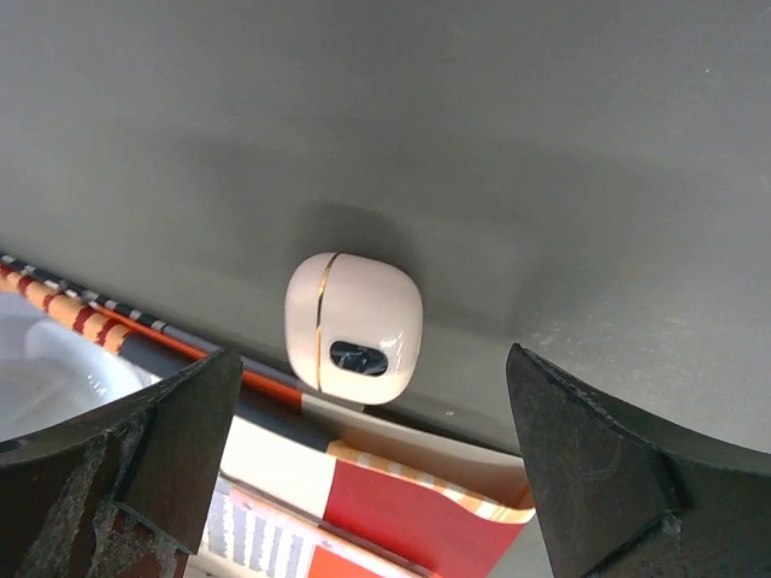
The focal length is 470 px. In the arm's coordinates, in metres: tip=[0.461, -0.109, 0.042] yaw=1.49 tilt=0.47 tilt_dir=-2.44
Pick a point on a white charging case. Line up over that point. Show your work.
White charging case: at (352, 307)
Where the gripper would land: (373, 356)
Offset right in the picture ≈ -0.006 m
Offset up in the picture ≈ 0.018 m
Picture right, in the arm's axes = (cos(yaw), sin(yaw)) = (cos(1.49), sin(1.49)) = (0.081, 0.997)
Picture up, in the arm's axes = (-sin(yaw), cos(yaw)) = (-0.997, 0.081)
Move = offset right × picture right + offset up × picture up = -0.006 × (0.081, 0.997) + 0.018 × (-0.997, 0.081) = (-0.018, -0.005) m
Target = tip + move = (0.461, -0.109) + (-0.018, -0.005) = (0.443, -0.114) m
Distance to move = √((-0.018)² + (-0.005)²) = 0.019 m
Lined up before the move (within 0.02 m)? 0.019 < 0.02, so yes
